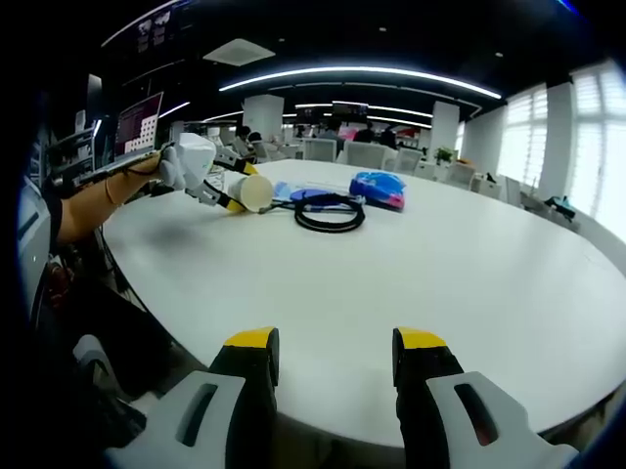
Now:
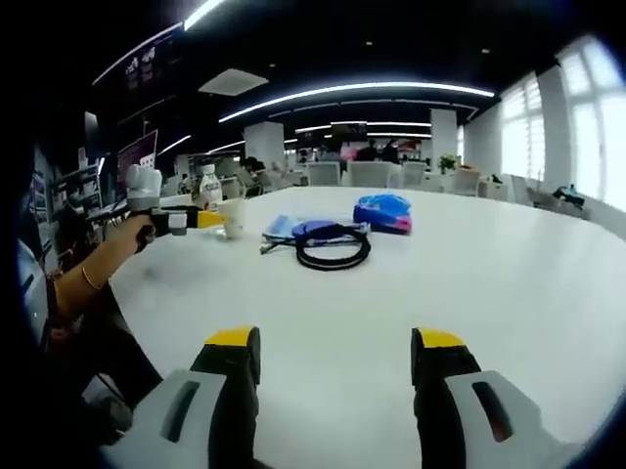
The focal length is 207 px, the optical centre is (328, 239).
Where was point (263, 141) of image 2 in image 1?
[262, 113]
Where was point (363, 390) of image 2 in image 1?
[358, 336]
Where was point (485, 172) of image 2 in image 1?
[480, 169]
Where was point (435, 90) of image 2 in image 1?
[441, 83]
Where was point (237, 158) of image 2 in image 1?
[233, 128]
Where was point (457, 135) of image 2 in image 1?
[457, 130]
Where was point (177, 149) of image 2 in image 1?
[175, 114]
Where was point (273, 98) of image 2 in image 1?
[277, 71]
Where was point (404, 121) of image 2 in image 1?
[406, 109]
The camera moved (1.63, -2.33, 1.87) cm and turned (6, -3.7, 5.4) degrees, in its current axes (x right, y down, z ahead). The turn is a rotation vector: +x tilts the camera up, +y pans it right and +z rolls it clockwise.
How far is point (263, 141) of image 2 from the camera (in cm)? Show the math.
Match in image 1: (262, 113)
Lens distortion: too large to triangulate
Depth by eye ≈ 522.5 cm
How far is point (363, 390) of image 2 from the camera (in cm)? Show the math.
Match in image 1: (358, 336)
Lens distortion: too large to triangulate
Depth by eye ≈ 12.8 cm
